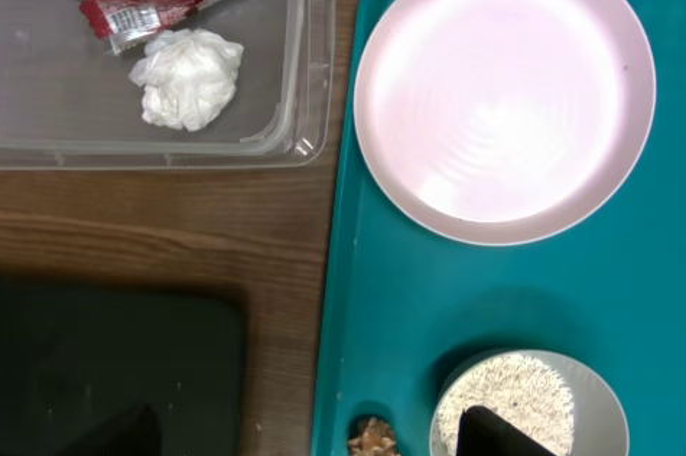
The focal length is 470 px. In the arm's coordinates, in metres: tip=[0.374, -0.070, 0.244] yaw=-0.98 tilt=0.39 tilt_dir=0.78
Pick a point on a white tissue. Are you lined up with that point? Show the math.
White tissue: at (185, 71)
Where the gripper would land: (335, 283)
Gap right in the picture ≈ -0.097 m
Gap up in the picture ≈ 0.140 m
Picture right, in the arm's axes = (cos(yaw), sin(yaw)) = (cos(-0.98), sin(-0.98)) = (0.557, -0.830)
Picture up, in the arm's axes = (-sin(yaw), cos(yaw)) = (0.830, 0.557)
Move = gap right × picture right + gap up × picture up = -0.097 × (0.557, -0.830) + 0.140 × (0.830, 0.557) = (0.062, 0.158) m
Target = tip + move = (0.374, -0.070) + (0.062, 0.158) = (0.436, 0.088) m
Length of the move = √(0.062² + 0.158²) = 0.170 m
Lined up (within 0.02 m)? 0.170 ≥ 0.02, so no
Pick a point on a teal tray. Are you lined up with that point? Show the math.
Teal tray: at (608, 295)
Where the gripper would land: (335, 283)
Gap right in the picture ≈ 0.191 m
Gap up in the picture ≈ -0.005 m
Picture right, in the arm's axes = (cos(yaw), sin(yaw)) = (cos(-0.98), sin(-0.98)) = (0.557, -0.830)
Picture up, in the arm's axes = (-sin(yaw), cos(yaw)) = (0.830, 0.557)
Move = gap right × picture right + gap up × picture up = 0.191 × (0.557, -0.830) + (-0.005) × (0.830, 0.557) = (0.102, -0.161) m
Target = tip + move = (0.374, -0.070) + (0.102, -0.161) = (0.476, -0.231) m
Length of the move = √(0.102² + (-0.161)²) = 0.191 m
Lined up (within 0.02 m)? 0.191 ≥ 0.02, so no
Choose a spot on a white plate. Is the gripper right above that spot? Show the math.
White plate: at (506, 90)
Where the gripper would land: (335, 283)
Gap right in the picture ≈ 0.114 m
Gap up in the picture ≈ 0.134 m
Picture right, in the arm's axes = (cos(yaw), sin(yaw)) = (cos(-0.98), sin(-0.98)) = (0.557, -0.830)
Picture up, in the arm's axes = (-sin(yaw), cos(yaw)) = (0.830, 0.557)
Move = gap right × picture right + gap up × picture up = 0.114 × (0.557, -0.830) + 0.134 × (0.830, 0.557) = (0.175, -0.020) m
Target = tip + move = (0.374, -0.070) + (0.175, -0.020) = (0.549, -0.090) m
Length of the move = √(0.175² + (-0.020)²) = 0.176 m
Lined up (within 0.02 m)? 0.176 ≥ 0.02, so no
